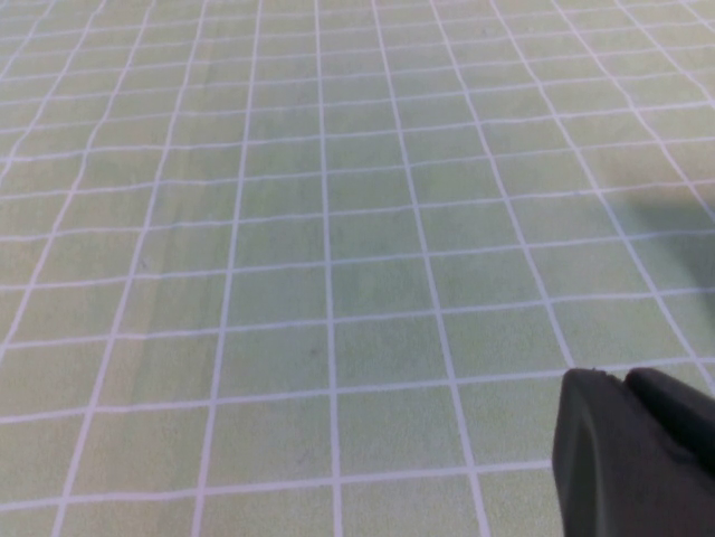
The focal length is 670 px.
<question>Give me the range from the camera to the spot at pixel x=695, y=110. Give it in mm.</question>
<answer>423 mm.</answer>
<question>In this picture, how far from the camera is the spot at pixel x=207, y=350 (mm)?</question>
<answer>303 mm.</answer>
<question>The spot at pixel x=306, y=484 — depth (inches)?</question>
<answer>10 in.</answer>
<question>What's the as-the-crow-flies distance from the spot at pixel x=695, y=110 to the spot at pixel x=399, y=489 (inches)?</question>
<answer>13 in.</answer>
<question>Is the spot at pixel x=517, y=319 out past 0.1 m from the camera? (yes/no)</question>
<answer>Yes.</answer>
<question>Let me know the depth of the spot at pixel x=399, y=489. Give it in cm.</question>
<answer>25 cm.</answer>
